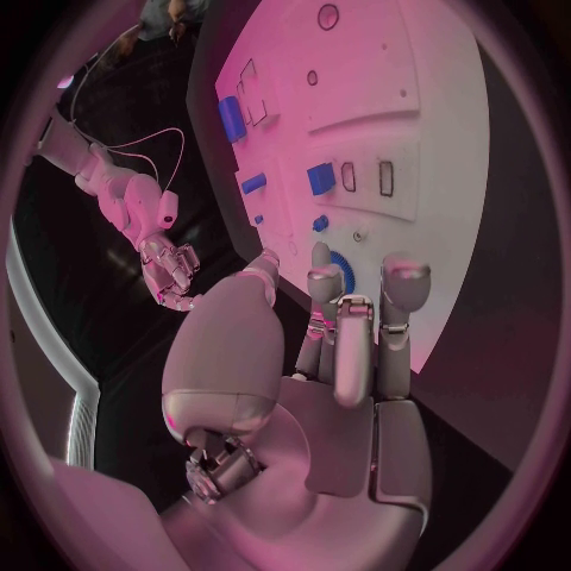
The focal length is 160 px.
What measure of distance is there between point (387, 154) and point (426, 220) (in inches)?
1.95

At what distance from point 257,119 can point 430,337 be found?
0.269 m

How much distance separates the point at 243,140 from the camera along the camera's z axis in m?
0.212

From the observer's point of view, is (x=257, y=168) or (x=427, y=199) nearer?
(x=427, y=199)

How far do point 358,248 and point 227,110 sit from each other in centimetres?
22.4

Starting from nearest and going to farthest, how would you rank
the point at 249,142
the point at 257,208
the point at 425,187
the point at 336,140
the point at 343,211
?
the point at 425,187 → the point at 336,140 → the point at 343,211 → the point at 249,142 → the point at 257,208

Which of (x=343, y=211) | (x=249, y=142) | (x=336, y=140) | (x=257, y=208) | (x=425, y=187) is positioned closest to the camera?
(x=425, y=187)

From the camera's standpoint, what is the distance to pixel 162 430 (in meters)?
0.552

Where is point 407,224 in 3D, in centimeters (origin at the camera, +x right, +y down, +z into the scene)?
(9.5, -4.0, 10.5)

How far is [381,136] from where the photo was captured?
86 millimetres

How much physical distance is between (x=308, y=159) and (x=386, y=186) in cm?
8.0

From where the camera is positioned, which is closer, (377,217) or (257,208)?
(377,217)

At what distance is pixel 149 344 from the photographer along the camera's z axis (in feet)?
3.342

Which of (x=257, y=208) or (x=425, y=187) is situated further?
(x=257, y=208)

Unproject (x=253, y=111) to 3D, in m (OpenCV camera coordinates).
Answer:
(-0.038, -0.159, 0.141)

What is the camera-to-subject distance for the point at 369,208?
124 millimetres

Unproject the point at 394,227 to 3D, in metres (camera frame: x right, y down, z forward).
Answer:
(0.089, -0.040, 0.116)

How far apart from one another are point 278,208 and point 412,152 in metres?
0.176

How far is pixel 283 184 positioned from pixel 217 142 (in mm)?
223

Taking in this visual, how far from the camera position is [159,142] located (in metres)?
0.457

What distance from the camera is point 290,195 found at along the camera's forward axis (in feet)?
0.651

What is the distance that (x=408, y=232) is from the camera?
108 millimetres

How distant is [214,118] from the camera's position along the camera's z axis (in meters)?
0.243
